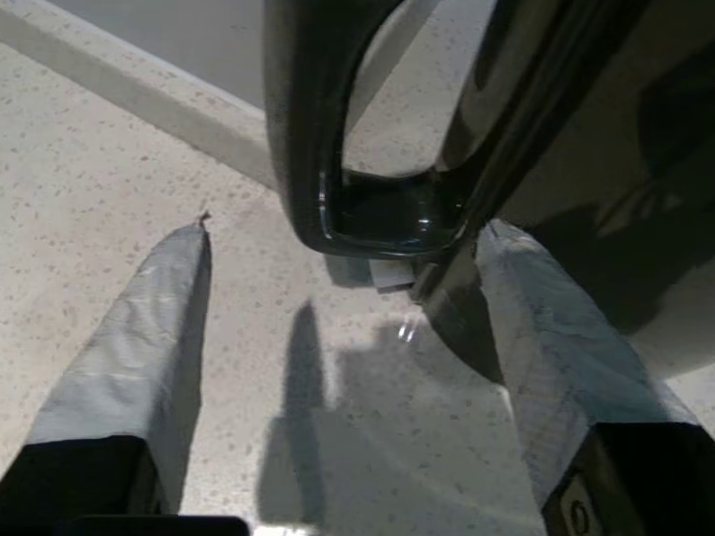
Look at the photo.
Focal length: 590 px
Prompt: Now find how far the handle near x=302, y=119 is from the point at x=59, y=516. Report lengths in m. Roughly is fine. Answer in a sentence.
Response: Going straight from the point at x=59, y=516 to the handle near x=302, y=119 covers 0.09 meters.

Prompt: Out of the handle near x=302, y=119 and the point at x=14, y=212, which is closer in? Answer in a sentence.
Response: Of the point at x=14, y=212 and the handle near x=302, y=119, the one nearer the lens is the handle near x=302, y=119.

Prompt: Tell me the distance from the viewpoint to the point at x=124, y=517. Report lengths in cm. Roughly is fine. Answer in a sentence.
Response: In camera coordinates, the point at x=124, y=517 has a depth of 7 centimeters.

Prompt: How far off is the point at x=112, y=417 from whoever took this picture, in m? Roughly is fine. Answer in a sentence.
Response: From the viewpoint of this photo, the point at x=112, y=417 is 0.08 meters away.

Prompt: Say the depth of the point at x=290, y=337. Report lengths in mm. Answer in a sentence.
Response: From where the picture was taken, the point at x=290, y=337 is about 281 millimeters away.

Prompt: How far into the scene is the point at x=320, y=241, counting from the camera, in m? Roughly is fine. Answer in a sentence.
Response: In camera coordinates, the point at x=320, y=241 has a depth of 0.18 meters.

